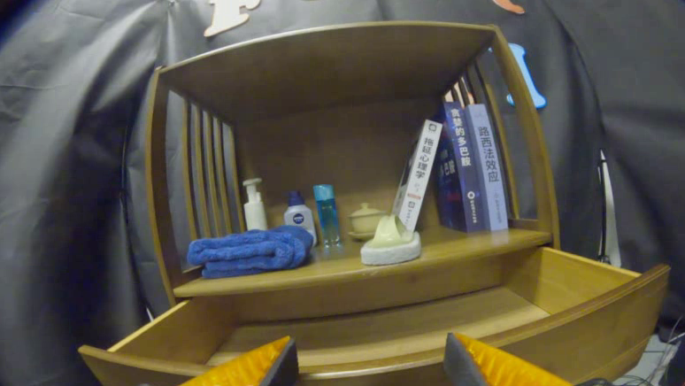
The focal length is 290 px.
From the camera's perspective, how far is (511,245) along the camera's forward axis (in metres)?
0.309

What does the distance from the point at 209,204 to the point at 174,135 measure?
41.0cm

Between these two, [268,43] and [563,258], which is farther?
[268,43]

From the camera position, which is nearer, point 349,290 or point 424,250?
point 424,250

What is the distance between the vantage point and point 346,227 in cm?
66.6

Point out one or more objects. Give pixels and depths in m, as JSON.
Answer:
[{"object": "wooden cabinet", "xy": [331, 68], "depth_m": 0.490}, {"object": "dish", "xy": [390, 242], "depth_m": 0.332}, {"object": "folded blue towel", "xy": [250, 251], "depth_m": 0.373}]

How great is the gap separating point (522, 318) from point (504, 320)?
0.025 m

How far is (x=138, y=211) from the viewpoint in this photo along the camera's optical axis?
0.679 meters

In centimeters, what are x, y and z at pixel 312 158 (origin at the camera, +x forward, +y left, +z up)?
(69.3, 7.2, 9.5)

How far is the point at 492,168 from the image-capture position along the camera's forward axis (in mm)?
436

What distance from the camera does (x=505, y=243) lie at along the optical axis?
1.038 feet

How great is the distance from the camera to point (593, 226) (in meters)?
0.735

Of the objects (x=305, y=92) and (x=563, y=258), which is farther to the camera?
(x=305, y=92)

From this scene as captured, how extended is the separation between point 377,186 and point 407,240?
13.93 inches

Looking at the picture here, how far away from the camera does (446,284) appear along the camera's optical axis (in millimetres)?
419

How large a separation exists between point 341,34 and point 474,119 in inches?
10.71

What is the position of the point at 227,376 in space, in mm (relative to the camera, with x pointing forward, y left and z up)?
(89, 51, -83)

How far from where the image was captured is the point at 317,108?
687mm
